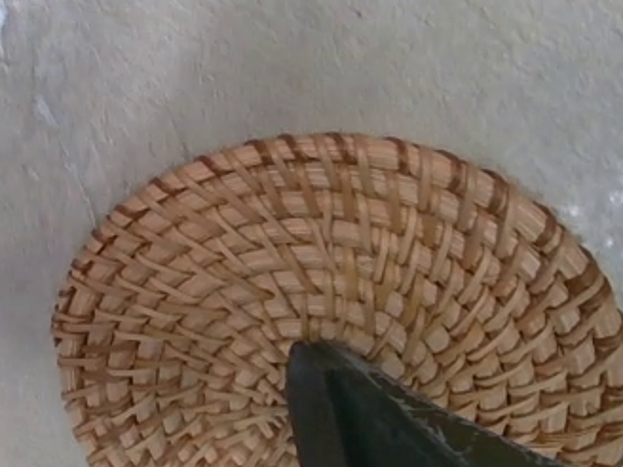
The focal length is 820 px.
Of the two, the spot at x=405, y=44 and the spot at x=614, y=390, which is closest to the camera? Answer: spot at x=405, y=44
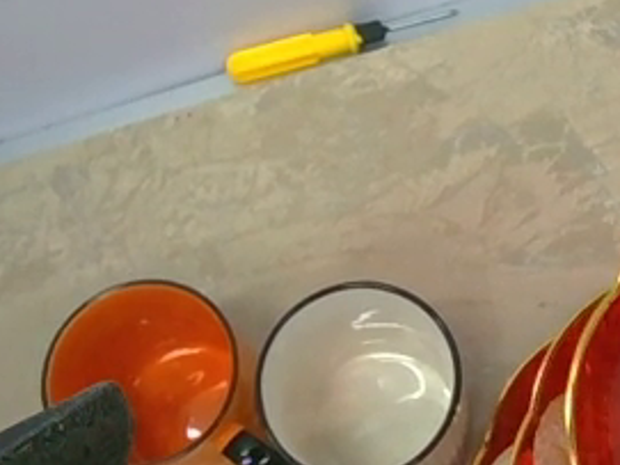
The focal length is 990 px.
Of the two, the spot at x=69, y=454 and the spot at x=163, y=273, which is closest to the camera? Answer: spot at x=69, y=454
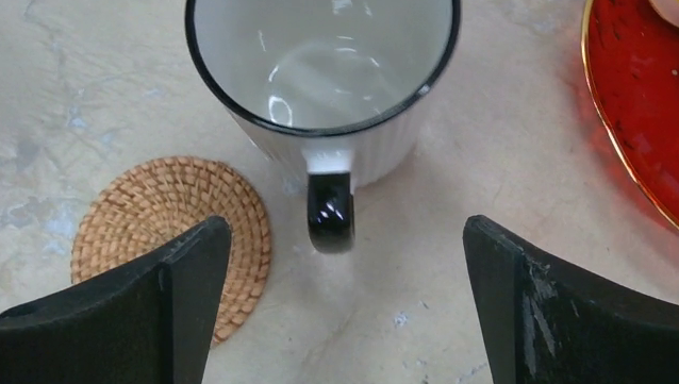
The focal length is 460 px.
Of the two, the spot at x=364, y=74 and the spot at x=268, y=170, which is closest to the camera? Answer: spot at x=364, y=74
